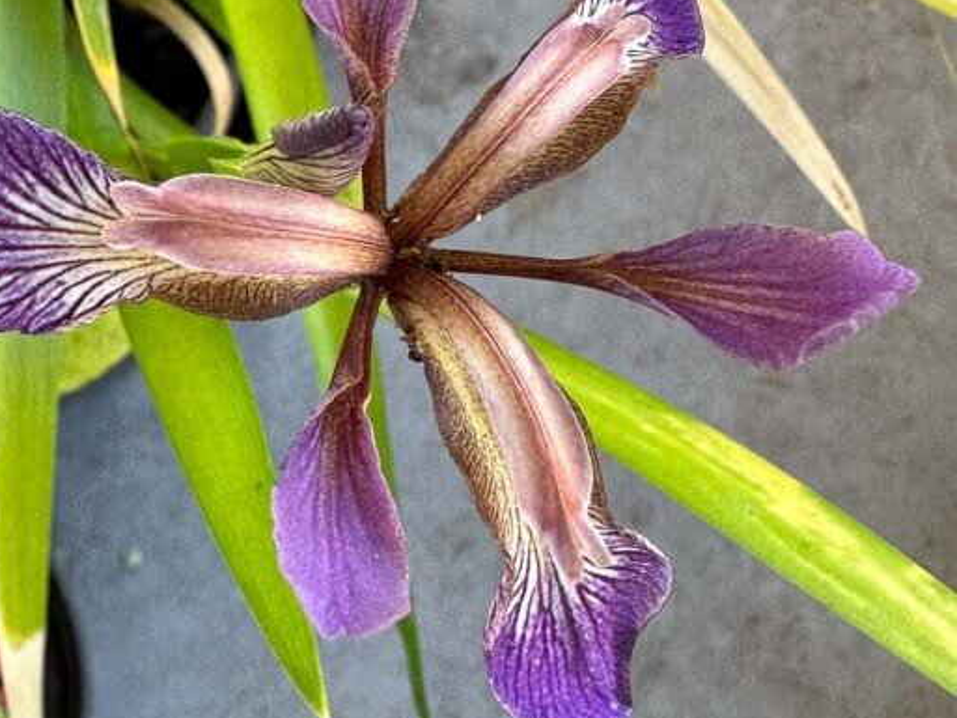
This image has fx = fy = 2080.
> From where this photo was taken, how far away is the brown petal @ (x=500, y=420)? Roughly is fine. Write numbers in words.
Eighteen centimetres.
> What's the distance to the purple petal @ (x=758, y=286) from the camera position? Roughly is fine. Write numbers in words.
Eighteen centimetres.
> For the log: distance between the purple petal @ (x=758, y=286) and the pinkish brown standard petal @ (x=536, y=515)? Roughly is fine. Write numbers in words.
Three centimetres.
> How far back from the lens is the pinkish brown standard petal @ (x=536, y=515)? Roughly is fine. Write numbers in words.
Seventeen centimetres.
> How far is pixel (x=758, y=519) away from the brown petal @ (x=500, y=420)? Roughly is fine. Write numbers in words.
Three centimetres.
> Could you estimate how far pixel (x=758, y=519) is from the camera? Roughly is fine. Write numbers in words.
Nineteen centimetres.
